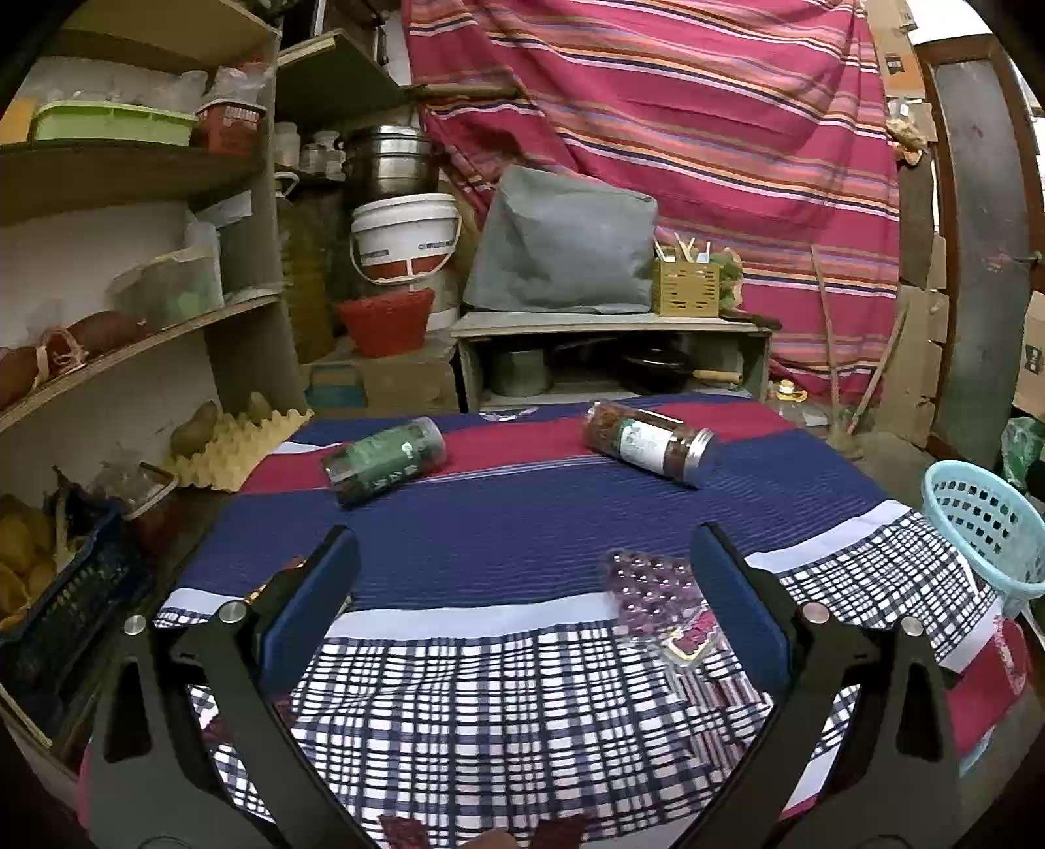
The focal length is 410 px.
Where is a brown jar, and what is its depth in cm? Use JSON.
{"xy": [658, 443], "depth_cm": 37.5}
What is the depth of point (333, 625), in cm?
24.1
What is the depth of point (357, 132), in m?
0.813
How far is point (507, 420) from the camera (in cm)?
51.8
